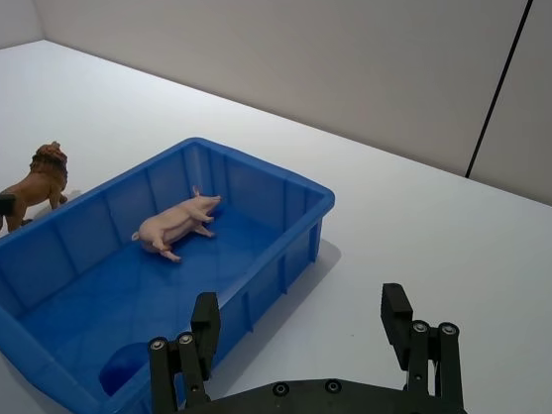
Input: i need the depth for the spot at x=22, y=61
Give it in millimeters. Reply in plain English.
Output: From the viewpoint of this photo, the spot at x=22, y=61 is 777mm away.
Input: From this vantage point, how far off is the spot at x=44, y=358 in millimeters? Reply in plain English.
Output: The spot at x=44, y=358 lies at roughly 221mm from the camera.
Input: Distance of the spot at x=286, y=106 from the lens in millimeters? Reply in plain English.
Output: The distance from the camera to the spot at x=286, y=106 comes out to 600mm.
